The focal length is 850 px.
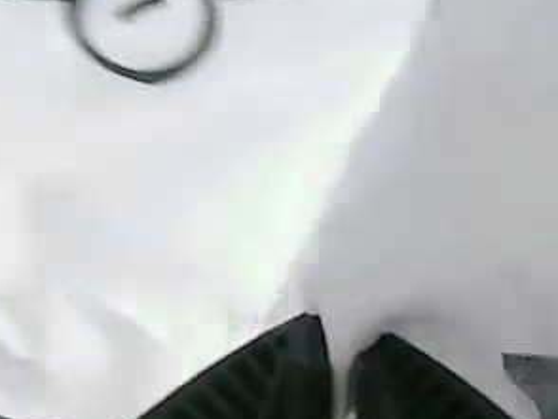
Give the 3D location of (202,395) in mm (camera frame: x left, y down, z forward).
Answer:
(10, 24, 112)

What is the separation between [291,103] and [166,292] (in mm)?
49

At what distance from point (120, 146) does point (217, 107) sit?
0.069 feet

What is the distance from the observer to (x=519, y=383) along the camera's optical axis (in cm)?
19.9

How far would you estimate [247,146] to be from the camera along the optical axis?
170mm

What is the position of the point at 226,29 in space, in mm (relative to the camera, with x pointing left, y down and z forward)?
(10, -34, 163)

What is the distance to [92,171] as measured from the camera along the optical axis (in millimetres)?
176

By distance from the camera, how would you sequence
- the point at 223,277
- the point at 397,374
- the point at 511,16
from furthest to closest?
1. the point at 223,277
2. the point at 511,16
3. the point at 397,374

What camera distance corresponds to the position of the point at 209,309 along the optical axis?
18.2 centimetres

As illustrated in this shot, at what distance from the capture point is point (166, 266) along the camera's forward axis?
0.18 m

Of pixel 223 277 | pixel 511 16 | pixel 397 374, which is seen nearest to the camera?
pixel 397 374

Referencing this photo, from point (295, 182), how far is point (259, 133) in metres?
0.01

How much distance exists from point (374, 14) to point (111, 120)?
0.06 metres

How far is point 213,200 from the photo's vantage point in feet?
0.57

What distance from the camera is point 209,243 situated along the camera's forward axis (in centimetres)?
17.8

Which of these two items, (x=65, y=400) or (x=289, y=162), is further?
(x=65, y=400)

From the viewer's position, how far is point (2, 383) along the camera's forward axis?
0.20 metres

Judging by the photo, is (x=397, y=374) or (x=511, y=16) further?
(x=511, y=16)

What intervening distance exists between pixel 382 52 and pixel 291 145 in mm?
25

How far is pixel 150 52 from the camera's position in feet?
0.55

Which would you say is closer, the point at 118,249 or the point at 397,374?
the point at 397,374

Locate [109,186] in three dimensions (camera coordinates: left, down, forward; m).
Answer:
(0.033, -0.005, 0.177)
